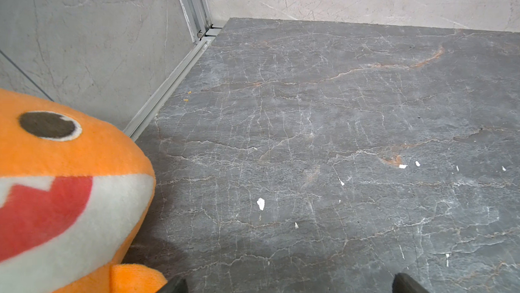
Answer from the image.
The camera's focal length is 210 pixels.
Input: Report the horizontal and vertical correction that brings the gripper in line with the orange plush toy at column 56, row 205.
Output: 108 mm left, 31 mm up
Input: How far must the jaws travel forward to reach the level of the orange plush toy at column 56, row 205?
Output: Approximately 20 mm
